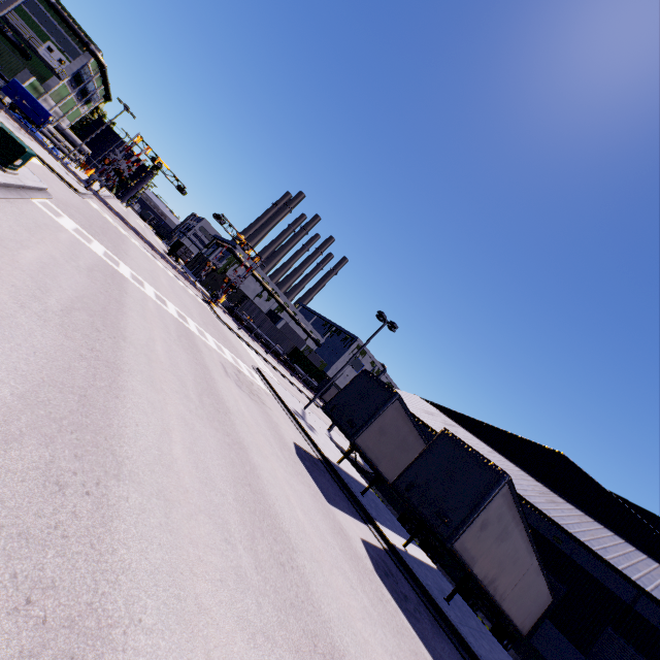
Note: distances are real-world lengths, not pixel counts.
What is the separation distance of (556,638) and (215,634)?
77.3 feet

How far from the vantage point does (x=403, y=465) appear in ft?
52.1

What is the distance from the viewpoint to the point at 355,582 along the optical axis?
7.38 metres

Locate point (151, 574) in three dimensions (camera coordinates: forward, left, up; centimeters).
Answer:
(341, 185, -253)

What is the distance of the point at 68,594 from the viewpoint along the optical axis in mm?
2666

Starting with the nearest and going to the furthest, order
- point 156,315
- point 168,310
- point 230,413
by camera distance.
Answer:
point 230,413
point 156,315
point 168,310

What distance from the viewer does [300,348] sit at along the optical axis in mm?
70438

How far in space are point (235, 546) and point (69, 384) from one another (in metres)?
3.49

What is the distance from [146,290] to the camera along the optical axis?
16.2 m

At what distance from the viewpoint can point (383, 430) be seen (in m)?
14.3

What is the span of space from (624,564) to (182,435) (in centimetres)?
1989

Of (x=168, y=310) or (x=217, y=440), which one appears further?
(x=168, y=310)

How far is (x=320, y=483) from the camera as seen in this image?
1217 centimetres

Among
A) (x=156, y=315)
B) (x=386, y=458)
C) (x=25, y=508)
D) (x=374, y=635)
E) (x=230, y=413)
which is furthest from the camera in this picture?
(x=386, y=458)

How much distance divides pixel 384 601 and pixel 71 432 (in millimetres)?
7721

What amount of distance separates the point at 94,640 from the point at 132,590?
0.58 metres

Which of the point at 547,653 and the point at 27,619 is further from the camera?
the point at 547,653

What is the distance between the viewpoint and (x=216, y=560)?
436cm

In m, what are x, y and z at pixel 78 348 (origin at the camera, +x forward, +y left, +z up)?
(6.10, 4.64, -0.33)

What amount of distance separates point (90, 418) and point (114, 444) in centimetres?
53

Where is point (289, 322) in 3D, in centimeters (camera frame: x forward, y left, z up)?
(7606, 939, 178)

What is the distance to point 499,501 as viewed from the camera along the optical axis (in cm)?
1031

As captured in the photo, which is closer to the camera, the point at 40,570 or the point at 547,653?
the point at 40,570
